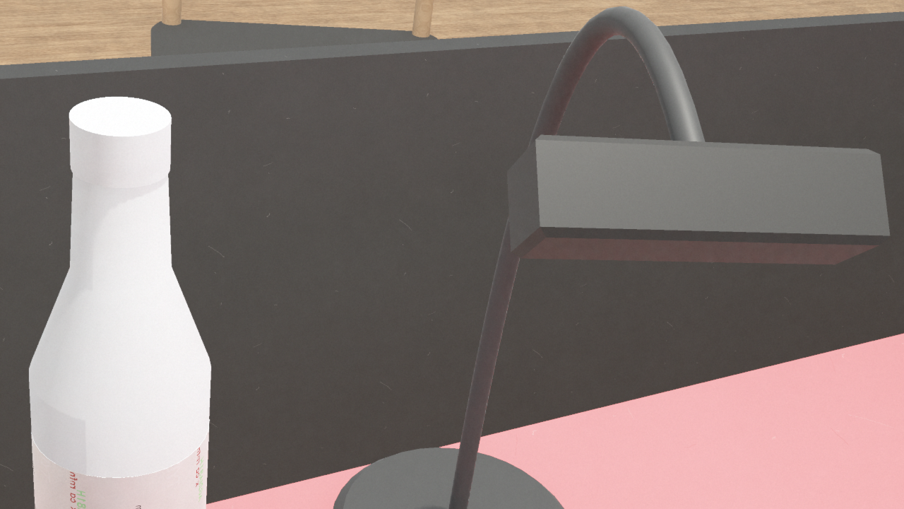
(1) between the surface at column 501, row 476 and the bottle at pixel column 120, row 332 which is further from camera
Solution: That's the surface at column 501, row 476.
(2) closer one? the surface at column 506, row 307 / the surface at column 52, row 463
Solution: It looks like the surface at column 52, row 463 is nearer.
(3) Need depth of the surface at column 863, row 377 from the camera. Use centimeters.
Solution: It's about 73.2 cm away.
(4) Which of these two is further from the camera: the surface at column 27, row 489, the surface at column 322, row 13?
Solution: I think the surface at column 322, row 13.
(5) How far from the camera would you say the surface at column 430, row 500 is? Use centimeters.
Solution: 55.6 cm, roughly.
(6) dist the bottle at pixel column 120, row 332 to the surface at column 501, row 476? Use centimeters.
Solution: approx 24.7 cm
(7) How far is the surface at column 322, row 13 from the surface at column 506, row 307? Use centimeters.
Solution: roughly 298.4 cm
